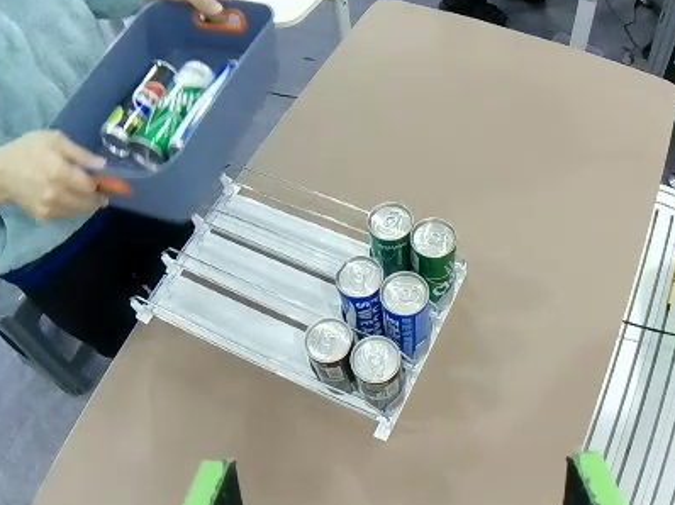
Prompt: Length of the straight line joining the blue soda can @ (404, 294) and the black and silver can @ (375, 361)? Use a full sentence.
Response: In the real scene, the blue soda can @ (404, 294) and the black and silver can @ (375, 361) are separated by 76 mm, point to point.

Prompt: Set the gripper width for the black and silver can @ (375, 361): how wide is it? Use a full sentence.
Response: Width-wise, the black and silver can @ (375, 361) comes in at 48 mm.

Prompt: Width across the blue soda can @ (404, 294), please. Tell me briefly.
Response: The blue soda can @ (404, 294) is roughly 48 mm across.

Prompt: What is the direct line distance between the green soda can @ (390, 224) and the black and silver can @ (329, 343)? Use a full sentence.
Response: A string stretched from the green soda can @ (390, 224) to the black and silver can @ (329, 343) would measure 150 mm.

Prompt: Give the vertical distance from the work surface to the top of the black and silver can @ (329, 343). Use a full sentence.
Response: The top of the black and silver can @ (329, 343) is 126 mm above the work surface.

